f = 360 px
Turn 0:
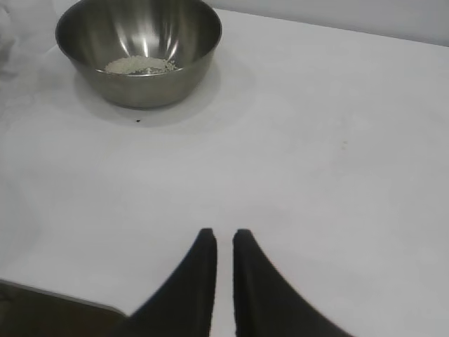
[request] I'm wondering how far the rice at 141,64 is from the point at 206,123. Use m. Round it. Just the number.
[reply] 0.16
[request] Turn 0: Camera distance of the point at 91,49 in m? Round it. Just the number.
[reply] 0.51
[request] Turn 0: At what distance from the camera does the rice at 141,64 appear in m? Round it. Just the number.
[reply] 0.55
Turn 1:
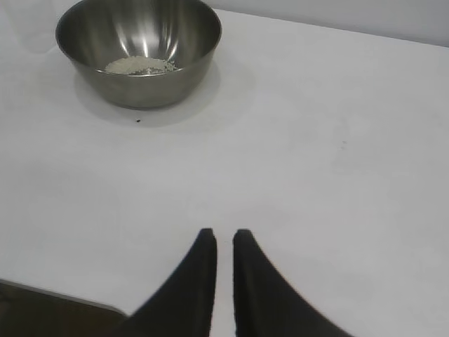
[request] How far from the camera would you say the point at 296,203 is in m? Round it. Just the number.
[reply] 0.40
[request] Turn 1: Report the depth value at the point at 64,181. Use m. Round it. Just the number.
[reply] 0.40
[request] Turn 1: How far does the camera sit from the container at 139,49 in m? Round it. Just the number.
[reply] 0.57
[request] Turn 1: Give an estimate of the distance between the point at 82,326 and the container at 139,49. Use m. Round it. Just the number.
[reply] 0.41
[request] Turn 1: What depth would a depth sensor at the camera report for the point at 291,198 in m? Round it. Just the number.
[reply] 0.41
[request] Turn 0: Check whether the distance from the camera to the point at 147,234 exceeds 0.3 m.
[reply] Yep
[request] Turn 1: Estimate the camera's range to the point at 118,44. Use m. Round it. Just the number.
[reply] 0.55
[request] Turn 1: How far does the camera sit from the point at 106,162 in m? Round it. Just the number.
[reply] 0.43
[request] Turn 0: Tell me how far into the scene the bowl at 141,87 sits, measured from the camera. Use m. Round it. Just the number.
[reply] 0.43
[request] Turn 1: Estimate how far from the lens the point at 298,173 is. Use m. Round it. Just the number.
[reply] 0.43
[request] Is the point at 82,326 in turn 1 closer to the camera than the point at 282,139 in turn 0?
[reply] Yep
